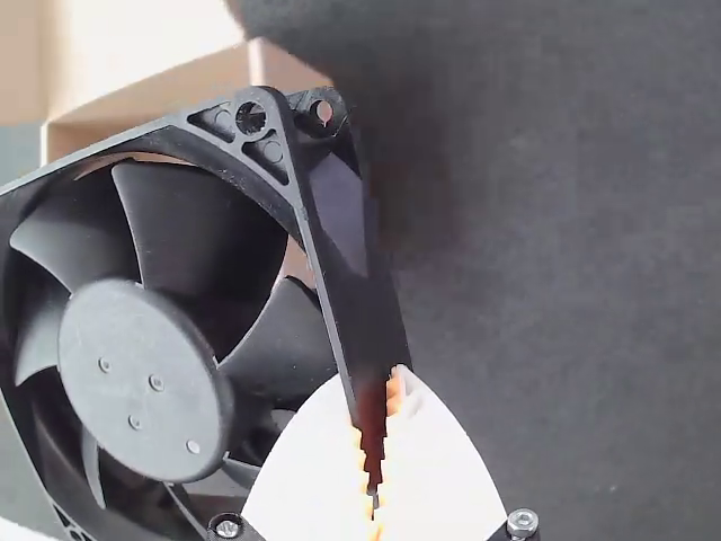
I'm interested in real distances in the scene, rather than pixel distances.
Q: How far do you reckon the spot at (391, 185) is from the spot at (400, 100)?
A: 51mm
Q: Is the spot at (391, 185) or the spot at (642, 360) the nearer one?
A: the spot at (642, 360)
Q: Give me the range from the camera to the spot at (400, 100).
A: 350mm
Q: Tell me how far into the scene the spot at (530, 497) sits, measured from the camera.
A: 326mm
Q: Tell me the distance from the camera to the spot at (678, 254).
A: 296mm
